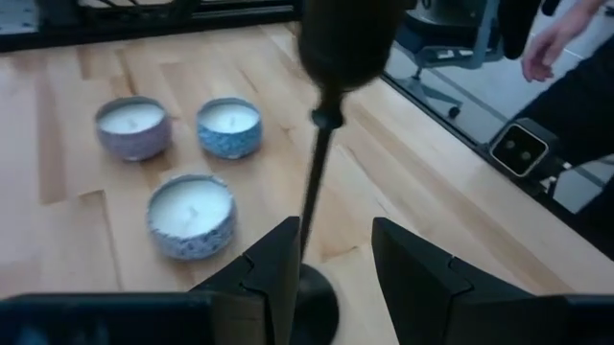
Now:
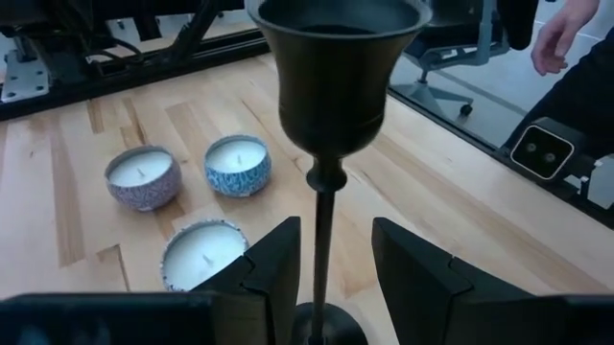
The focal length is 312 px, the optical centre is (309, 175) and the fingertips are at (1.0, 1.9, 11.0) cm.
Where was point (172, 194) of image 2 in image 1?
[160, 147]
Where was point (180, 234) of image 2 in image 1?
[167, 184]
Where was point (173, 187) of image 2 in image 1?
[162, 140]
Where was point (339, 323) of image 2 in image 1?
[314, 282]
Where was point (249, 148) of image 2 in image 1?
[243, 112]
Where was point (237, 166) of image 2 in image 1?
[229, 127]
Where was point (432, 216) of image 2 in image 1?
[411, 197]
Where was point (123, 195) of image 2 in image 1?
[111, 142]
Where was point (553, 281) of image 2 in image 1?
[516, 269]
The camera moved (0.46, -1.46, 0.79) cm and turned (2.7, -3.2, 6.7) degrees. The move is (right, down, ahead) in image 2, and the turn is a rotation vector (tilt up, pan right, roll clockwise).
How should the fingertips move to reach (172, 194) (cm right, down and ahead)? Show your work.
Same point in image 1: (160, 147)
Lens distortion: small
With the camera's turn undone = (160, 147) rotated by (-2.7, 3.2, -6.7) degrees = (180, 178)
Disparity in y = 178 - 194 = -16 px
Pixels from centre = 178 - 175 = 3 px
Depth = (focal length × move down - pixels from centre × move ahead) / disparity = (312 × (-1.46) - 3 × 0.79) / (-16) = (-455.52 - 2.37) / (-16) = -457.89 / (-16) = 28.6 cm
Right of the camera = (x - centre x) × depth / focal length = (172 - 309) × 28.6 / 312 = -12.6 cm
Down from the camera = (y - centre y) × depth / focal length = (194 - 175) × 28.6 / 312 = 1.7 cm
From the fingertips = (right, down, depth) - fingertips = (-12.6, 1.7, 28.6) - (1.0, 1.9, 11.0) = (-13.6, -0.2, 17.6) cm
If I closed now, would that point be between the fingertips? no
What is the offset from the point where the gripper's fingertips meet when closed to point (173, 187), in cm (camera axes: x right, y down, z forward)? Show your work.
Same point in image 1: (162, 140)
Lens distortion: small
With the camera's turn undone = (162, 140) rotated by (-2.7, 3.2, -6.7) degrees = (181, 171)
Disparity in y = 171 - 187 = -16 px
Pixels from centre = 171 - 175 = -4 px
Depth = (focal length × move down - pixels from centre × move ahead) / disparity = (312 × (-1.46) - (-4) × 0.79) / (-16) = (-455.52 - (-3.16)) / (-16) = -452.36 / (-16) = 28.3 cm
Right of the camera ≈ -12.5 cm
Down from the camera ≈ 1.1 cm
From the fingertips = (right, down, depth) - fingertips = (-12.5, 1.1, 28.3) - (1.0, 1.9, 11.0) = (-13.5, -0.8, 17.3) cm
If I closed now, would that point be between the fingertips? no
